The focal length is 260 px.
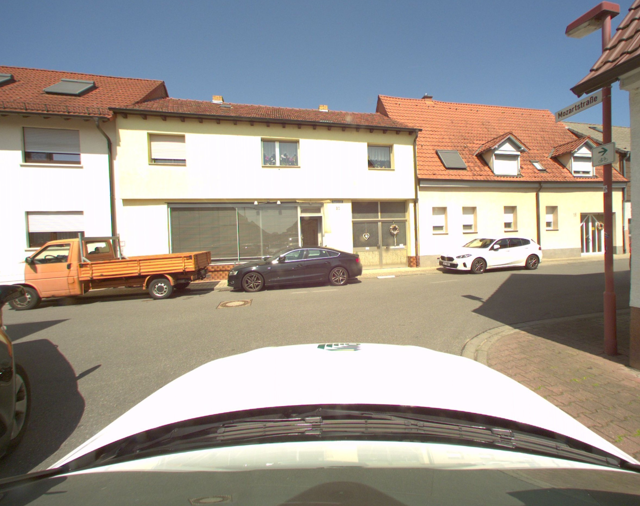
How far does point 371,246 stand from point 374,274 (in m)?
1.75

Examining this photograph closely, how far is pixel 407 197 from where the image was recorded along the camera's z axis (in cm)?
1225

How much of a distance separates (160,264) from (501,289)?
31.8 feet

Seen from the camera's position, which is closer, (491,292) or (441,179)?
(491,292)

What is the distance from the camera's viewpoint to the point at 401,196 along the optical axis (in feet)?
40.1

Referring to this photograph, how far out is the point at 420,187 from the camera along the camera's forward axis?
12337mm

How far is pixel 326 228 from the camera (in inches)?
466

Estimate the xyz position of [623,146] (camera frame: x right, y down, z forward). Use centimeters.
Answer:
(344, -119, 273)

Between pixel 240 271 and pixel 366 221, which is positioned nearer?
pixel 240 271

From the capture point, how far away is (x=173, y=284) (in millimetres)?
8259

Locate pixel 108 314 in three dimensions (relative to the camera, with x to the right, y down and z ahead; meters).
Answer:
(-4.81, 1.37, 6.44)

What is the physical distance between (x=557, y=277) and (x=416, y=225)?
18.7 feet

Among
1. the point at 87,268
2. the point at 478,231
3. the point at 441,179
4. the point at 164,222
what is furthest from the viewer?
the point at 478,231

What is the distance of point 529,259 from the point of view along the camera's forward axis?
10.6 metres

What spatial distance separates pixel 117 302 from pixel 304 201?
287 inches

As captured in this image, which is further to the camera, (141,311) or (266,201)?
(266,201)

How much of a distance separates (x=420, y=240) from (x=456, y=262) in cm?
242

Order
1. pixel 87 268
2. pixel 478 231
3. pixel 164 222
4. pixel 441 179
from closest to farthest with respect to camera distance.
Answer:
pixel 87 268
pixel 164 222
pixel 441 179
pixel 478 231

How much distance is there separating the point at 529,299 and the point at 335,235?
7593mm

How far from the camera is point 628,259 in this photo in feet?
9.15

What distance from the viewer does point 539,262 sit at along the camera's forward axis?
35.1 ft

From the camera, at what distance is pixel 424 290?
736 cm

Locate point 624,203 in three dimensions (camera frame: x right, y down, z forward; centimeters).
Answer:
(349, -56, 278)
